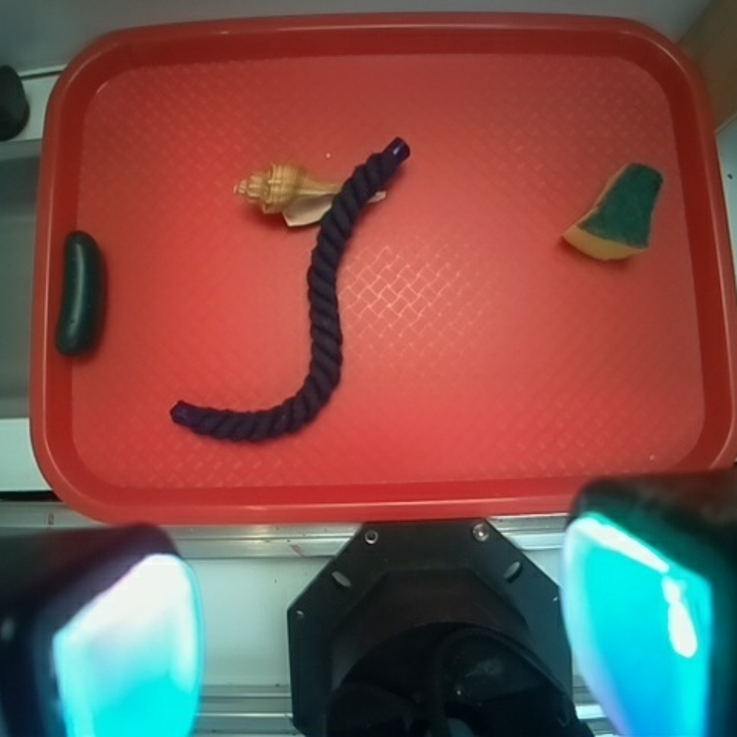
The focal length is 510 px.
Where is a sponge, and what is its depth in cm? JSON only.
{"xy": [619, 212], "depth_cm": 29.1}
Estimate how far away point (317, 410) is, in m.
0.287
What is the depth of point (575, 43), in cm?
30.6
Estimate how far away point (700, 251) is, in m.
0.297
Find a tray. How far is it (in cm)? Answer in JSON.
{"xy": [535, 462], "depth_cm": 29.1}
